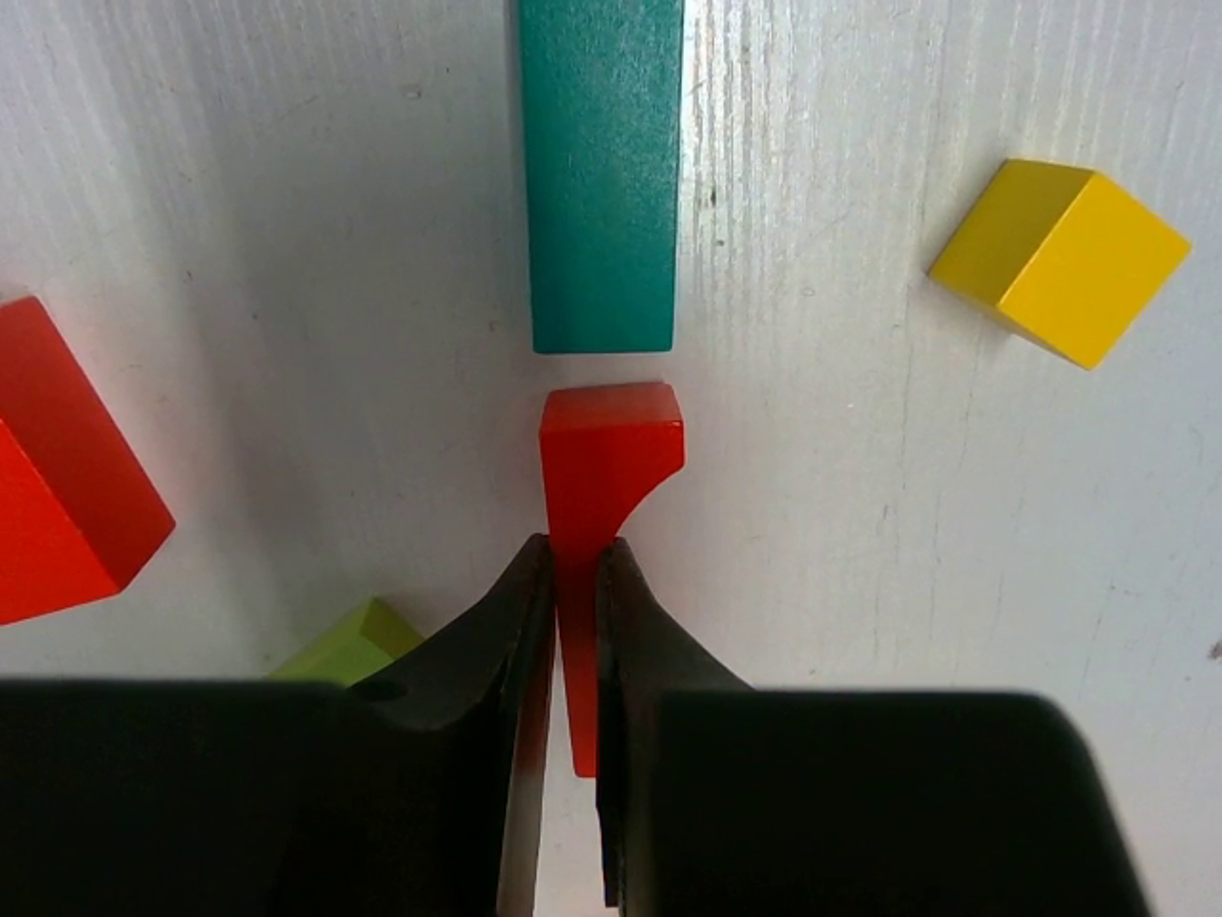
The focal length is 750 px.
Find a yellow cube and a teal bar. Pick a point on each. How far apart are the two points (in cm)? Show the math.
Yellow cube: pixel (1054, 253), depth ≈ 12.2 cm
Teal bar: pixel (600, 58), depth ≈ 11.3 cm
Offset across the image ≈ 7.9 cm
Depth offset = 12.2 − 11.3 = 0.9 cm
Distance = √(offset across the image² + depth offset²) = √(7.9² + 0.9²) = 8.0 cm
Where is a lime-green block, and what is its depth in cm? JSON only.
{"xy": [371, 635], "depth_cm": 15.9}
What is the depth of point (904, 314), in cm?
14.9
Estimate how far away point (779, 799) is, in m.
0.03
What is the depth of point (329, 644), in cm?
16.2
